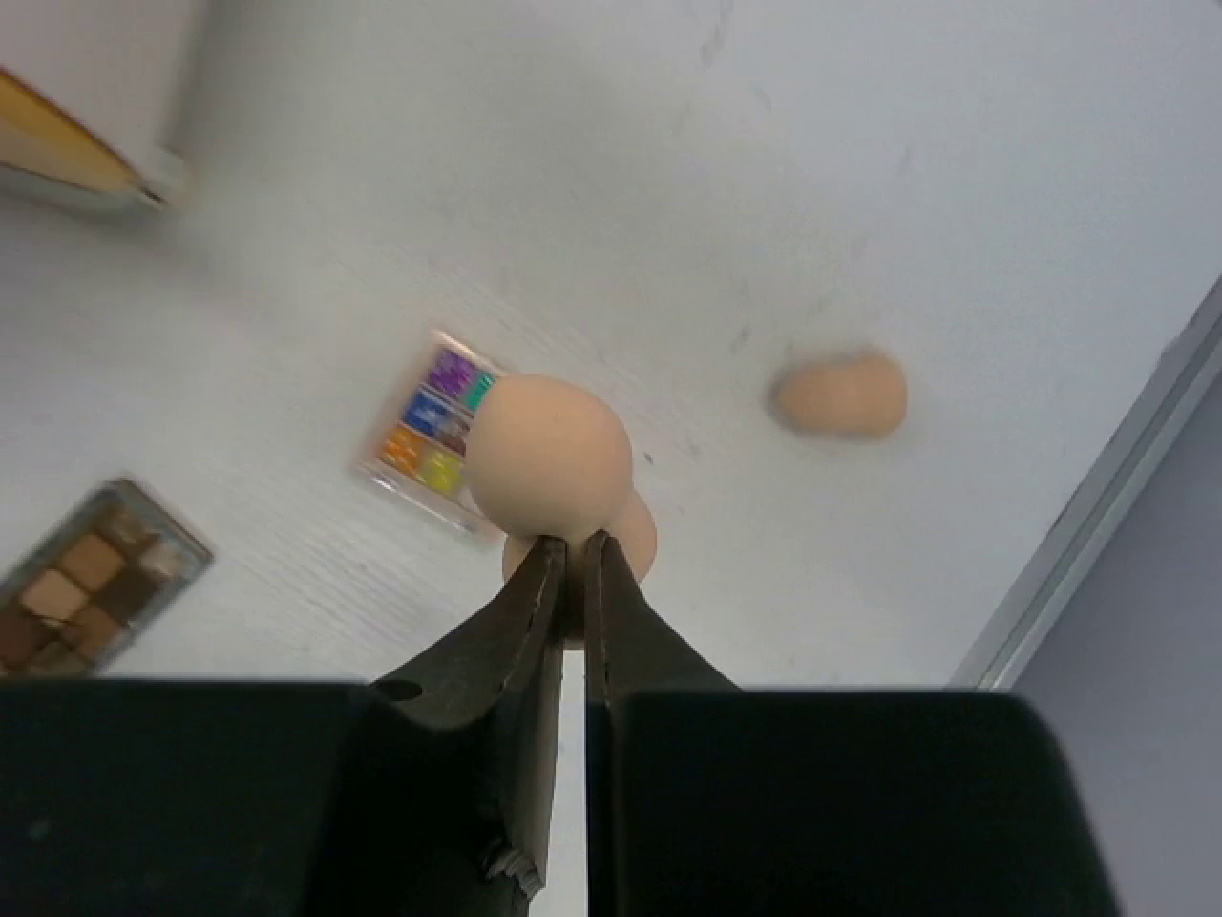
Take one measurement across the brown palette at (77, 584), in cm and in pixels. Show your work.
Real size: about 5.2 cm
Edges: (40, 546), (129, 638)
Apparent size = sqrt((129 - 40)^2 + (638 - 546)^2) = 128 px
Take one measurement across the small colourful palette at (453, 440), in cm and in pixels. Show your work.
Real size: about 6.8 cm
Edges: (420, 503), (494, 365)
Apparent size = sqrt((494 - 420)^2 + (503 - 365)^2) = 157 px
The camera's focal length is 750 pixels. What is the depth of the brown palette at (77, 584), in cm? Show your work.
Depth = focal length * real size / apparent size = 750 * 5.2 / 128 = 30.5 cm
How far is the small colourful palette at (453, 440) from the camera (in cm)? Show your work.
Depth = focal length * real size / apparent size = 750 * 6.8 / 157 = 32.5 cm
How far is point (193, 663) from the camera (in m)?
0.319
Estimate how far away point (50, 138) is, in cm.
18.2
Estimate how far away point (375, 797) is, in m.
0.036
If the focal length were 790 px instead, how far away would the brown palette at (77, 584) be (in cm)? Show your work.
Depth = focal length * real size / apparent size = 790 * 5.2 / 128 = 32.1 cm
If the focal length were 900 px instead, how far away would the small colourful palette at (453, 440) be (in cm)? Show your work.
Depth = focal length * real size / apparent size = 900 * 6.8 / 157 = 39.0 cm
